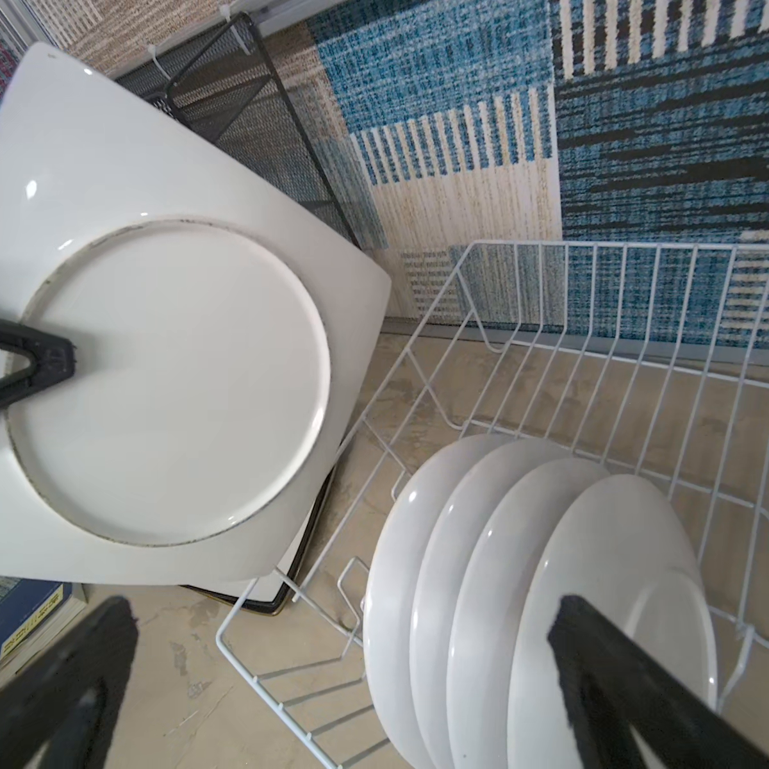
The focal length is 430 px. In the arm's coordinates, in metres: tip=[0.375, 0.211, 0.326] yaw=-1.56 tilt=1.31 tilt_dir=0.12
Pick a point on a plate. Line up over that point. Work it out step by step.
Plate: at (520, 527)
Going straight down, the gripper lands at: (475, 755)
Error right in the image ≈ 0.047 m
Error up in the image ≈ 0.078 m
Image right, in the arm's axes = (cos(yaw), sin(yaw)) = (cos(-1.56), sin(-1.56)) = (0.011, -1.000)
Image up, in the arm's axes = (-sin(yaw), cos(yaw)) = (1.000, 0.011)
Move = error right × image right + error up × image up = 0.047 × (0.011, -1.000) + 0.078 × (1.000, 0.011) = (0.079, -0.046) m
Target = tip + move = (0.375, 0.211) + (0.079, -0.046) = (0.454, 0.165) m
Distance to move = √(0.079² + (-0.046)²) = 0.091 m
Already lined up (within 0.02 m)? 0.091 ≥ 0.02, so no
